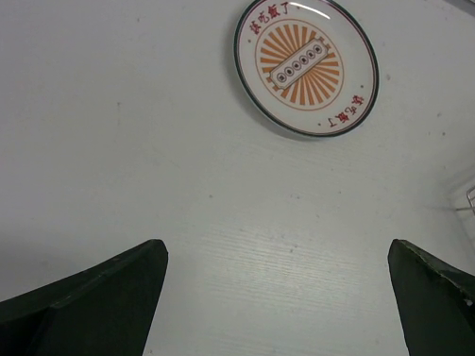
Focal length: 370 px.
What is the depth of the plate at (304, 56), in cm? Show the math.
True span: about 17.2 cm
Edges: (249, 6), (363, 119)
Span in the image = sqrt((363 - 249)^2 + (119 - 6)^2) = 161 px
Depth = focal length * true span / span in the image = 370 * 17.2 / 161 = 39.5 cm
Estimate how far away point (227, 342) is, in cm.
34.6
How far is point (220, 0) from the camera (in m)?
0.397
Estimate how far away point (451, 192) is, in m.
0.473
